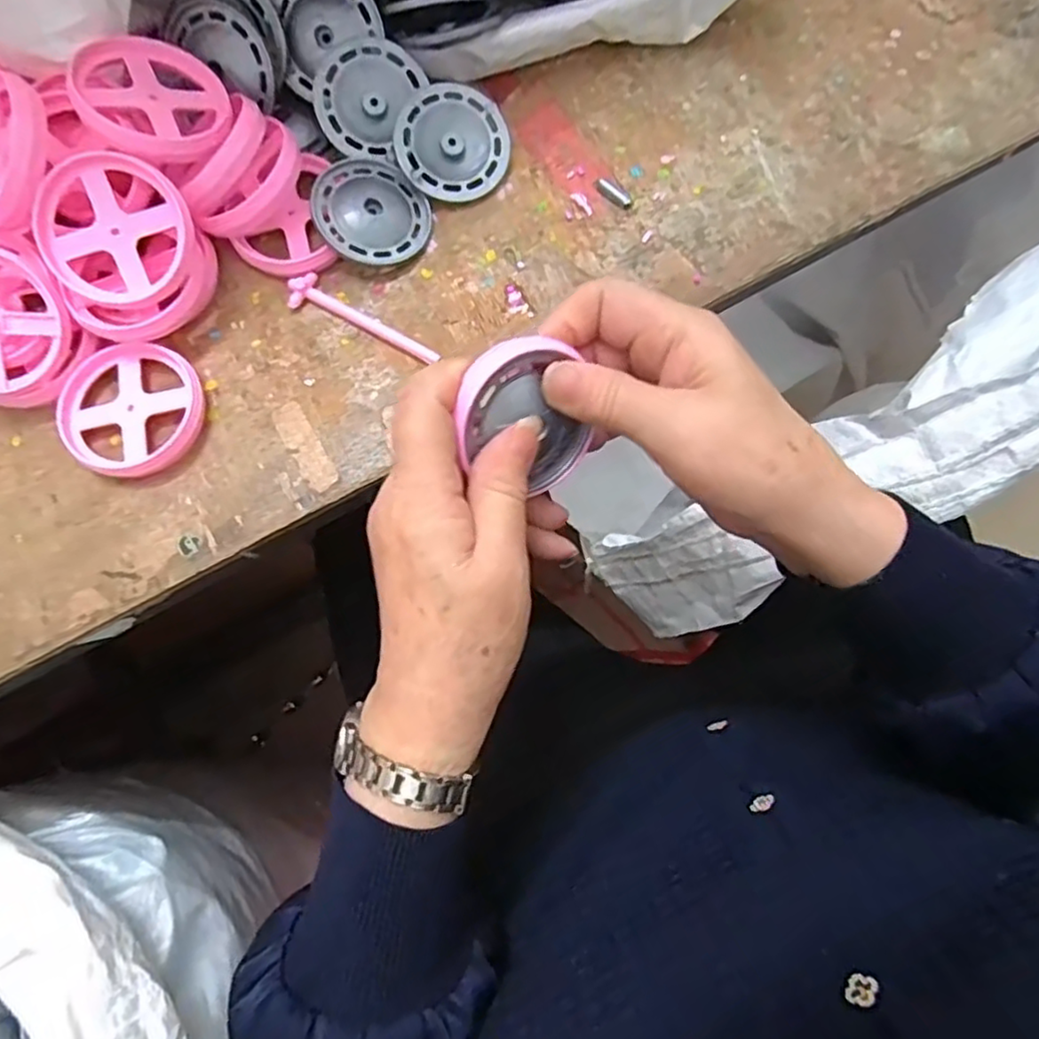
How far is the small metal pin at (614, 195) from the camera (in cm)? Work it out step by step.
Endpoints: (596, 180), (632, 207)
Real size ≈ 2.3 cm
Size in the image = √((632 - 596)² + (207 - 180)²) = 45 px
Focal length ≈ 660 px
Depth = focal length · real size / size in the image = 660 · 2.3 / 45 = 33.7 cm
